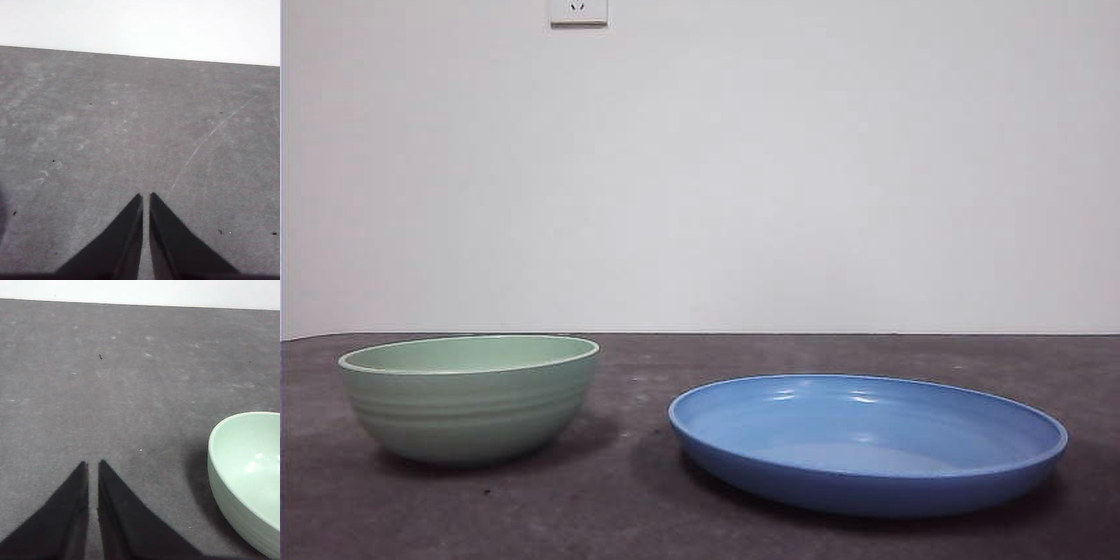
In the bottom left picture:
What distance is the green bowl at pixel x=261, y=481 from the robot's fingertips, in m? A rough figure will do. 0.21
